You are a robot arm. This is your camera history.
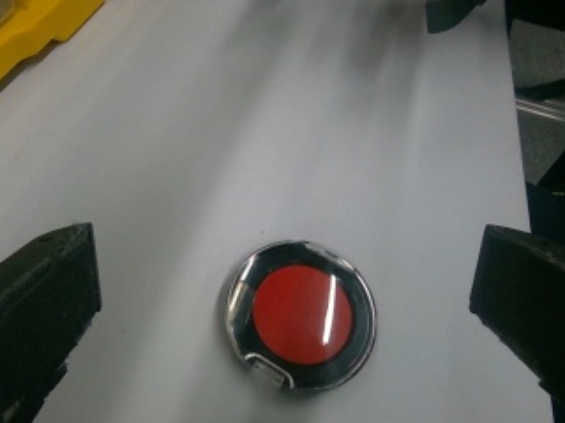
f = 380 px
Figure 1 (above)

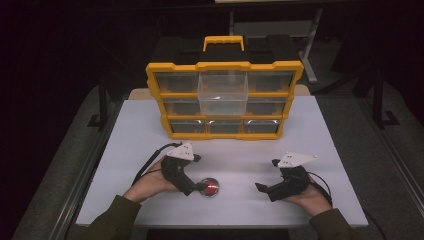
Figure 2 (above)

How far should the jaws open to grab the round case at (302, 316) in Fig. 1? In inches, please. 2.4 in
